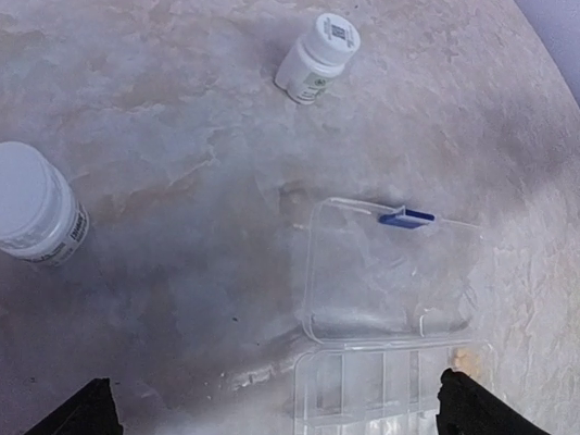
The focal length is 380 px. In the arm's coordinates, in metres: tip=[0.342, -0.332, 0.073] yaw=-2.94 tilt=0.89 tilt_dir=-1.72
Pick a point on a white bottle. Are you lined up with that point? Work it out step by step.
White bottle: at (320, 52)
Spot straight below the gripper: (219, 383)
Error right in the image ≈ 0.035 m
Error up in the image ≈ 0.147 m
Image right, in the arm's axes = (cos(yaw), sin(yaw)) = (cos(-2.94), sin(-2.94)) = (-0.980, -0.200)
Image up, in the arm's axes = (-sin(yaw), cos(yaw)) = (0.200, -0.980)
Move = error right × image right + error up × image up = 0.035 × (-0.980, -0.200) + 0.147 × (0.200, -0.980) = (-0.005, -0.151) m
New position = tip + move = (0.342, -0.332) + (-0.005, -0.151) = (0.337, -0.483) m
Length of the move = √((-0.005)² + (-0.151)²) = 0.151 m
Lined up (within 0.02 m)? 0.151 ≥ 0.02, so no
